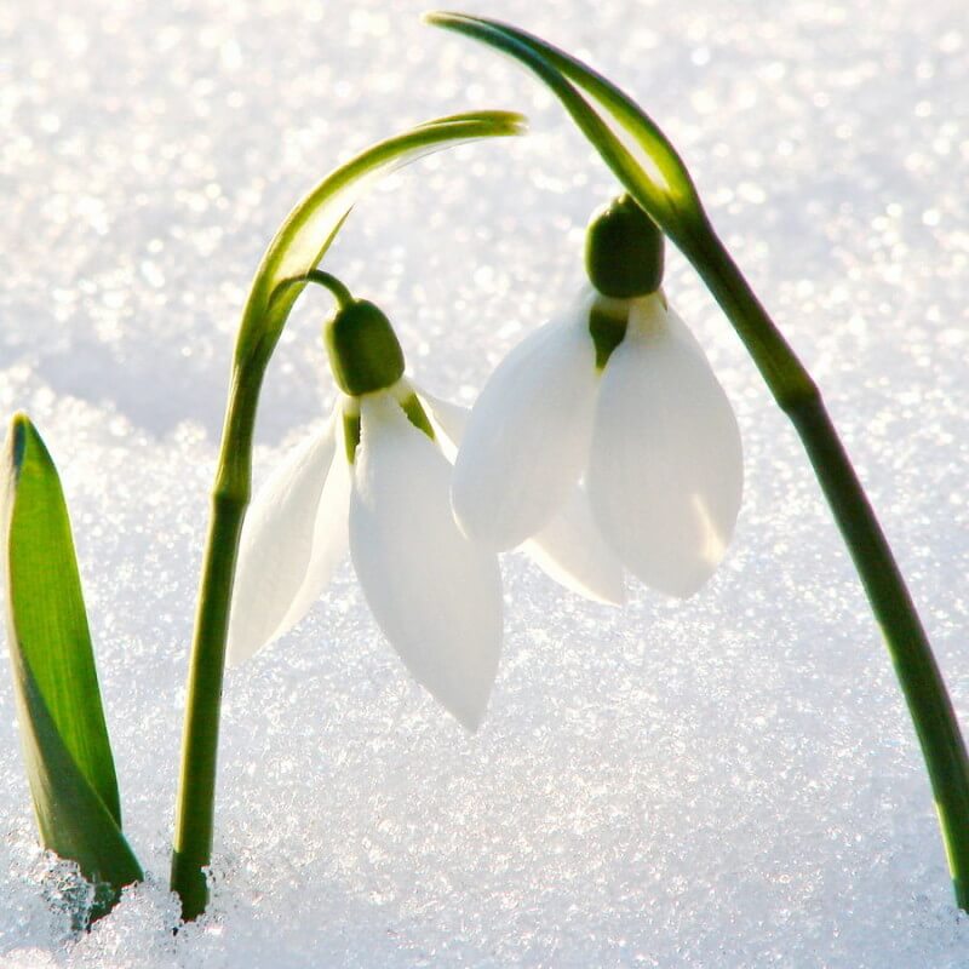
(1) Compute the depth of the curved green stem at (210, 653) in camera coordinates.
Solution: 17 cm
